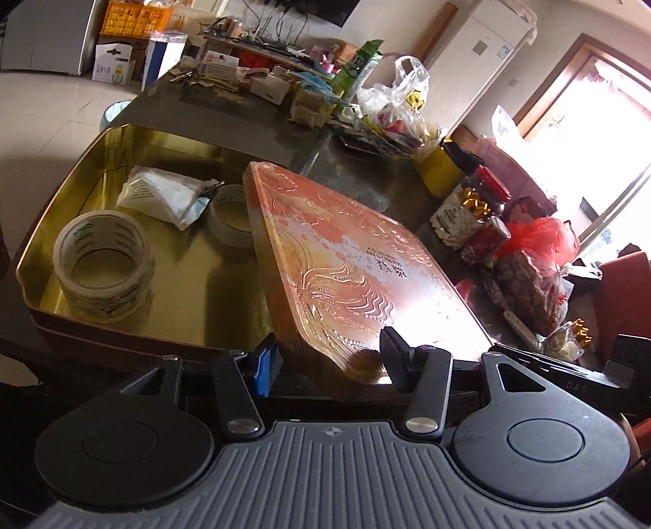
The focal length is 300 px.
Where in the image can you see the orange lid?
[346,261]

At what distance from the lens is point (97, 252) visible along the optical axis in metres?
0.233

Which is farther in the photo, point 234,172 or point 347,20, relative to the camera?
point 347,20

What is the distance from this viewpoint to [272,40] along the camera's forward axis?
5.932ft

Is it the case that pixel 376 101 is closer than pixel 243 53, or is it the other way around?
pixel 376 101

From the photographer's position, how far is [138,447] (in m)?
0.046

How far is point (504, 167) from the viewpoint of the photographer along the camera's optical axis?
2.590ft

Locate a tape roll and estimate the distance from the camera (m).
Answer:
(104, 267), 0.234 m

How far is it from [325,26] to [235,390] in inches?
102.75

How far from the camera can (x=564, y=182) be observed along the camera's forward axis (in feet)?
2.502

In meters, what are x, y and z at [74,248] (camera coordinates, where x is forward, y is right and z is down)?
(0.203, -0.237, -0.015)

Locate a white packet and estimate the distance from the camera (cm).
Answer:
(163, 195), 27.7 cm

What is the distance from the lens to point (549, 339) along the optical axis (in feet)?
1.985

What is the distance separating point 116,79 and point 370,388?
7.036 feet

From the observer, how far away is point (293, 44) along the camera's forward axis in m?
1.935

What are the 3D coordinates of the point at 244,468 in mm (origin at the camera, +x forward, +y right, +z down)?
(47, -17, 39)

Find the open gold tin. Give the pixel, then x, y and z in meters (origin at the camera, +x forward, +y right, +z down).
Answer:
(122, 140), at (0.281, -0.255, -0.149)

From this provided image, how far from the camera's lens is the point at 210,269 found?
12.53 inches

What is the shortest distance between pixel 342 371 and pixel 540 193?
3.150 ft

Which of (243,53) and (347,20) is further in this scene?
(347,20)

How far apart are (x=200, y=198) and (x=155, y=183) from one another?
57 millimetres
